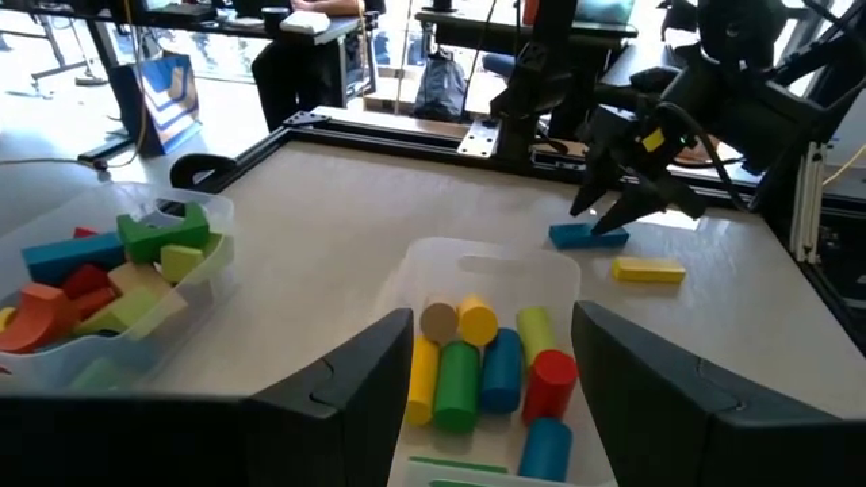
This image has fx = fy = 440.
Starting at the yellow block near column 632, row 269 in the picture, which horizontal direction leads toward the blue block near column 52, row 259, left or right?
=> left
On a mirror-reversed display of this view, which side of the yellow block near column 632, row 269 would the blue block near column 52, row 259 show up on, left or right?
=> right
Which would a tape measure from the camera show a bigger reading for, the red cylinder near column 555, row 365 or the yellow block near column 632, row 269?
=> the yellow block
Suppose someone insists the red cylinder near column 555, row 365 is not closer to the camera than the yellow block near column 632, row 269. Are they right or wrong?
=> wrong
